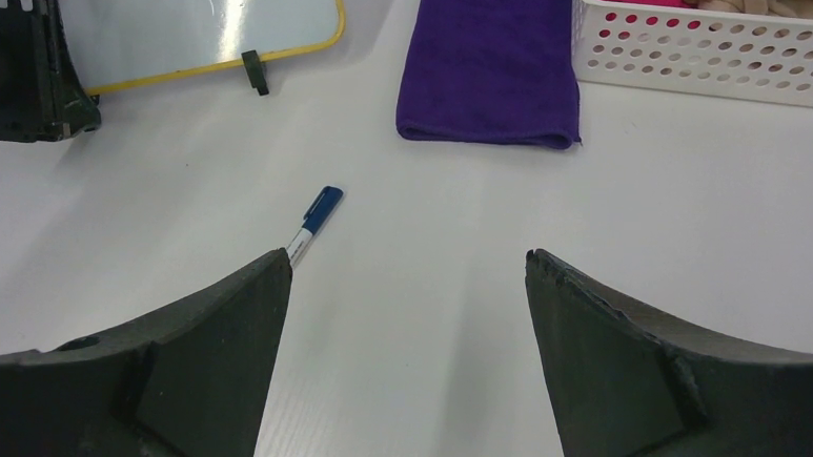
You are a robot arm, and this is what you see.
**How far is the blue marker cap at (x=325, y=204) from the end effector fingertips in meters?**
0.199 metres.

